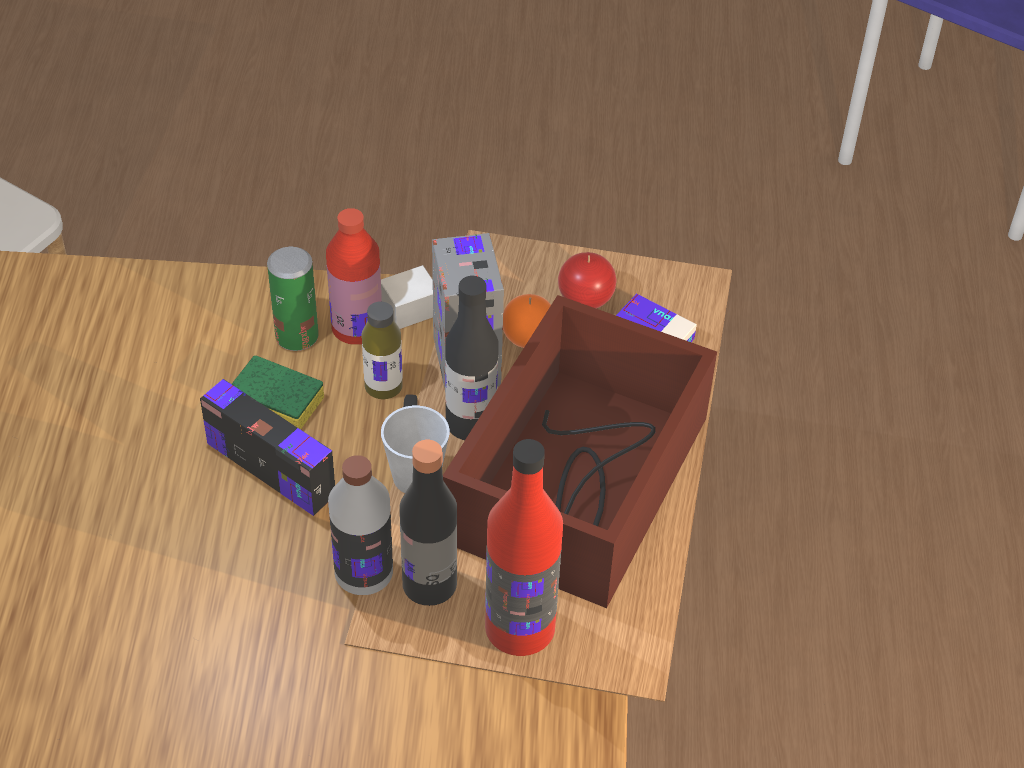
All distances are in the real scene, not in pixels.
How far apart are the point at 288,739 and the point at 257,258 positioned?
1.76m

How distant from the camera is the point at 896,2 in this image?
4.04 metres

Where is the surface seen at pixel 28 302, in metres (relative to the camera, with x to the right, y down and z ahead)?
(-0.603, -0.102, 2.219)

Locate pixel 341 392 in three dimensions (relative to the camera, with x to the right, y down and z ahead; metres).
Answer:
(-0.205, 0.010, 2.135)

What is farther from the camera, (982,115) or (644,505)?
(982,115)

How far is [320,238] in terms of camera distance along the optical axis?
11.459 ft

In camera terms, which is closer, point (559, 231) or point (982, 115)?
point (559, 231)

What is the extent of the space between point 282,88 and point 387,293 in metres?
1.72

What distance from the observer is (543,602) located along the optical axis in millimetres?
1831

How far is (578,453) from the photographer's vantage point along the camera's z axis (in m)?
2.07

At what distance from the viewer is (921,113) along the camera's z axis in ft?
12.41

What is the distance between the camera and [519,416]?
6.755 feet

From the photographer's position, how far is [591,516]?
6.612 feet

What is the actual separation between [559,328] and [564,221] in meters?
1.48

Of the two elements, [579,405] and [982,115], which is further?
[982,115]

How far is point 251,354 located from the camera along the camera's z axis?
217.1cm

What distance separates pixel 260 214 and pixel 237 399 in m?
1.57
